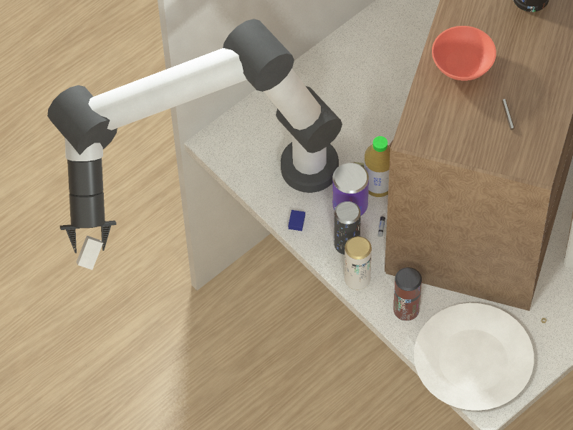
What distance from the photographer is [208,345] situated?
4.845 metres

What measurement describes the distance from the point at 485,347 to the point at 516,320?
0.269 feet

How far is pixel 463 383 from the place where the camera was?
406.6 cm

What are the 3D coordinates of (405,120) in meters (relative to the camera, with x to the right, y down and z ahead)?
(0.222, -0.176, 3.830)

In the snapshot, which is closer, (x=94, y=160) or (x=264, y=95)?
(x=94, y=160)

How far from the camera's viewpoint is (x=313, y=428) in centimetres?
473.1

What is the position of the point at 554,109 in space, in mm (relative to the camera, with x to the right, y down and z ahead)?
(500, -197, 3837)

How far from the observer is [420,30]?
4.510 metres

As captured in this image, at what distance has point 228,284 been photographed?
16.170 feet

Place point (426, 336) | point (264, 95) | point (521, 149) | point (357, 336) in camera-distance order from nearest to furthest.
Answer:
point (521, 149) → point (426, 336) → point (264, 95) → point (357, 336)

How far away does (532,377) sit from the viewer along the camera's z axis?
4074mm

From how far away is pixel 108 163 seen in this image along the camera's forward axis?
5110 millimetres

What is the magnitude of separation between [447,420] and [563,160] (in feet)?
3.001

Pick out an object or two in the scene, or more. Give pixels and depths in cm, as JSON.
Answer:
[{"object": "block", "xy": [89, 252], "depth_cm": 396.7}]

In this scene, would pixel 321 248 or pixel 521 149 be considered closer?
pixel 521 149

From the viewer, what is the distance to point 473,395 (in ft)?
13.277

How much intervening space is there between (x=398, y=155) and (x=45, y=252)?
1432 millimetres

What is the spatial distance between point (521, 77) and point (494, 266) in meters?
0.400
